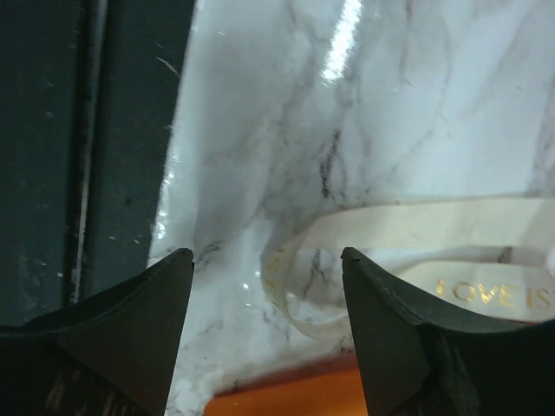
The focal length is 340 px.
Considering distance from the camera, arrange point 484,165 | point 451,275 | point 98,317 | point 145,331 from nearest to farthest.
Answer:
point 98,317 → point 145,331 → point 484,165 → point 451,275

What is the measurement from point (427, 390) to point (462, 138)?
117 mm

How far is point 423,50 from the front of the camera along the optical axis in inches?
5.20

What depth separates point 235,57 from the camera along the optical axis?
0.429 feet

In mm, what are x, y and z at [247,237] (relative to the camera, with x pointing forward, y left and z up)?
(161, 15, -13)

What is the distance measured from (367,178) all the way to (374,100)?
34mm

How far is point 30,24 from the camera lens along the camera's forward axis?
0.405 ft

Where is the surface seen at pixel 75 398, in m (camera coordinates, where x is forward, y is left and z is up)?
(0.066, 0.040, -0.037)

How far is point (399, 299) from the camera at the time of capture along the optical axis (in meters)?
0.086

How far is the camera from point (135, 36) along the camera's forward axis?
12.7cm

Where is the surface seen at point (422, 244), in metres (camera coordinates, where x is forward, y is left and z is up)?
(0.167, -0.070, -0.017)

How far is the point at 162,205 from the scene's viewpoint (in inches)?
6.04

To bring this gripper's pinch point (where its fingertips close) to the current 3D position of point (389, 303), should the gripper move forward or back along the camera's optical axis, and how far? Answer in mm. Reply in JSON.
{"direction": "back", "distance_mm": 65}

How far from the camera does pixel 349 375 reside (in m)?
0.180

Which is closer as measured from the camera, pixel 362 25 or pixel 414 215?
pixel 362 25

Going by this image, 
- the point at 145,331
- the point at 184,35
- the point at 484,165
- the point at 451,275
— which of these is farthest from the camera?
the point at 451,275

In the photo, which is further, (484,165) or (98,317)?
(484,165)

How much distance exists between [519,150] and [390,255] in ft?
0.241

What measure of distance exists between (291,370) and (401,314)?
0.460ft

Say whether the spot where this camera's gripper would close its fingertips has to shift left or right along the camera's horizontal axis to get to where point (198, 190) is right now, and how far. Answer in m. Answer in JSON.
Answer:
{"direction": "left", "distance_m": 0.030}

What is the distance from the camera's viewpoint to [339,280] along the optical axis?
17.3 centimetres

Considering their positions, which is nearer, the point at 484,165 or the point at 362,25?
the point at 362,25

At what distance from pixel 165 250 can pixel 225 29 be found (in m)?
0.101

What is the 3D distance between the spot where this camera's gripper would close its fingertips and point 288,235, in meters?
0.018

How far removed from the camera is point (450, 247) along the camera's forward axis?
0.168 m

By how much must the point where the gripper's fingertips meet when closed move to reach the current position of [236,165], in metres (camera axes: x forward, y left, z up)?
(-0.002, 0.013, 0.039)

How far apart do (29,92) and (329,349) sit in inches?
7.37
